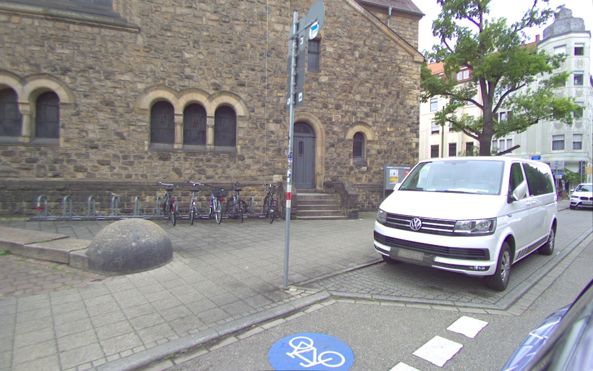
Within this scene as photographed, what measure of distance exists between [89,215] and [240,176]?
4649 millimetres

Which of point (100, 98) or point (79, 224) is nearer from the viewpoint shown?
point (79, 224)

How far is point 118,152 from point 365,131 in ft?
31.0

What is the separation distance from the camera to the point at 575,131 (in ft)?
116

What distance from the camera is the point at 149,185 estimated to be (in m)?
9.82

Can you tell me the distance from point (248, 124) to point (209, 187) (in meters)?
2.50

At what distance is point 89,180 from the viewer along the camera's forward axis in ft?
30.7

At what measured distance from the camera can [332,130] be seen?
12.8 m

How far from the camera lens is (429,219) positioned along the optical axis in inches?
174

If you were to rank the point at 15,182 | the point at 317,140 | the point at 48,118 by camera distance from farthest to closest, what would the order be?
the point at 317,140 > the point at 48,118 > the point at 15,182

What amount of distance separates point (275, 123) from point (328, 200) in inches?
131

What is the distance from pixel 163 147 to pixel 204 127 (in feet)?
5.07

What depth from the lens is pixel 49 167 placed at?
360 inches

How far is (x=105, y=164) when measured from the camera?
31.4 ft

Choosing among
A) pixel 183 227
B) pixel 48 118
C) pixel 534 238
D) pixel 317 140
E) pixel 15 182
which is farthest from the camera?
pixel 317 140

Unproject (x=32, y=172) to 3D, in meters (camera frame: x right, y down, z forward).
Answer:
(-7.65, -0.27, 9.04)

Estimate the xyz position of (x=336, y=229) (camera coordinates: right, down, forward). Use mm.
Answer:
(1227, 1260, 8491)

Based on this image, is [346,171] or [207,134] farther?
[346,171]

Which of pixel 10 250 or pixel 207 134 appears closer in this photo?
pixel 10 250

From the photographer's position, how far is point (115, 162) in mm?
9647

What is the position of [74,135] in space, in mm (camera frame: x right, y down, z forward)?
(-6633, -1353, 9335)

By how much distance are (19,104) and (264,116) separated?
7284mm

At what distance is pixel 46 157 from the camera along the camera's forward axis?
30.1 feet
